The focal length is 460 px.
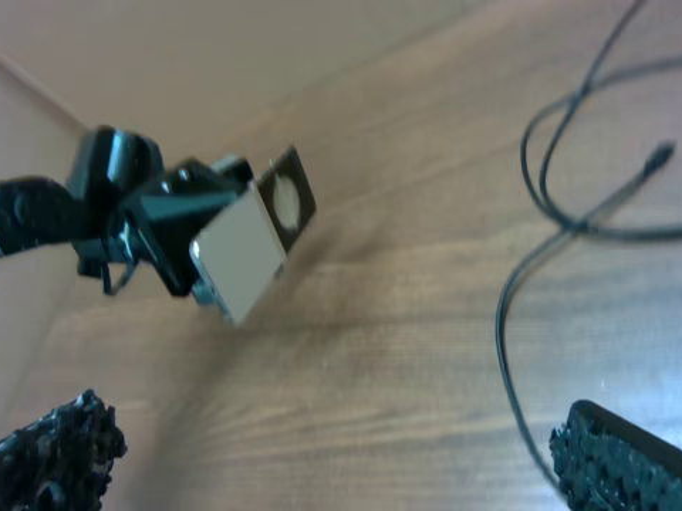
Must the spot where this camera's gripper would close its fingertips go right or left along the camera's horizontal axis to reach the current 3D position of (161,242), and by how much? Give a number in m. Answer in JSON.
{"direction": "left", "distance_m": 0.145}

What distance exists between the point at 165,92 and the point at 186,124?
7.7cm

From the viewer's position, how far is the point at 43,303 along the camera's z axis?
0.94m

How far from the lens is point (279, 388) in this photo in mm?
489

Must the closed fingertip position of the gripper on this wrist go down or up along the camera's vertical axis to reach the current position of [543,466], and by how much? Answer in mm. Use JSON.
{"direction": "down", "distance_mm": 109}

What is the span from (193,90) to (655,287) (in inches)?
31.35

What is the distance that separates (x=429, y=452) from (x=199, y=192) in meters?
0.27

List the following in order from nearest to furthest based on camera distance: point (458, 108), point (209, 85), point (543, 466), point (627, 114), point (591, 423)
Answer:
point (591, 423)
point (543, 466)
point (627, 114)
point (458, 108)
point (209, 85)

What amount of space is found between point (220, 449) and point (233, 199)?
0.30 metres

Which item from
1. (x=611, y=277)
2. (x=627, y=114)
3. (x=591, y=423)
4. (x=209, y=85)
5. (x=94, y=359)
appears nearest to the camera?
(x=591, y=423)

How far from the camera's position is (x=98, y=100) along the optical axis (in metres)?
0.93

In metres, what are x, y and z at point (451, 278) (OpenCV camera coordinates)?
(0.103, 0.022, 0.430)

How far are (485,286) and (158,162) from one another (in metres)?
0.34

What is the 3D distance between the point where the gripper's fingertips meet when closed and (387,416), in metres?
0.32

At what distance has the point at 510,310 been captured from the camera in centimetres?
38.0

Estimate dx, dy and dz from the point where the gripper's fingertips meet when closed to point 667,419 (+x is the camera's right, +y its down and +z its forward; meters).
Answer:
(0.204, 0.068, 0.190)

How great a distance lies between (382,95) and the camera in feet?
2.12

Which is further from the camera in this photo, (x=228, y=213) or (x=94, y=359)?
(x=94, y=359)

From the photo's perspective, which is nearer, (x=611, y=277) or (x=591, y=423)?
(x=591, y=423)

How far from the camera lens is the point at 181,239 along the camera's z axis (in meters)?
0.39

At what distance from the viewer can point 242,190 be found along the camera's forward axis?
0.35 metres

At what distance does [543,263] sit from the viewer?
0.38m

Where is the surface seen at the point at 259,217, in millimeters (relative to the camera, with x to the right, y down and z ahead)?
(-64, -29, 361)

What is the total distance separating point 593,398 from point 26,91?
1.18m

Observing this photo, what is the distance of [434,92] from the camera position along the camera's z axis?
1.914 ft

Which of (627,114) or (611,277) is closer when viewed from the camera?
(611,277)

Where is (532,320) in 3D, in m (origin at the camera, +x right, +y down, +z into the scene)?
(0.152, 0.052, 0.366)
